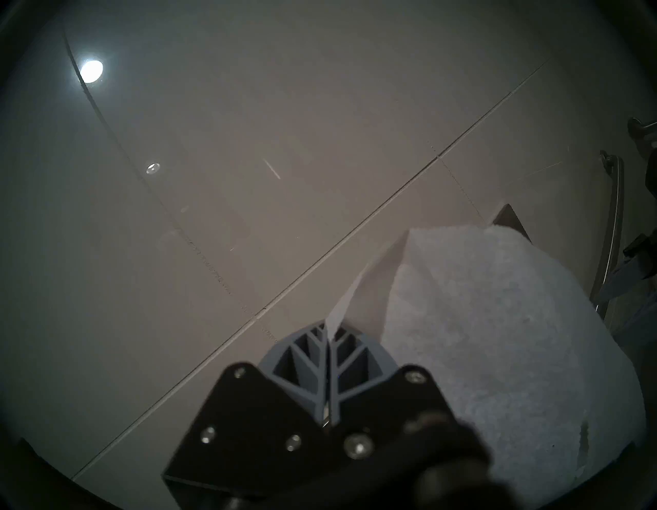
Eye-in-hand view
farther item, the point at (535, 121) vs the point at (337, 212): point at (535, 121)
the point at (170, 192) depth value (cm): 21
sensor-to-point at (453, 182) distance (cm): 32
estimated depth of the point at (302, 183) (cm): 25
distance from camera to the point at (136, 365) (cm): 19
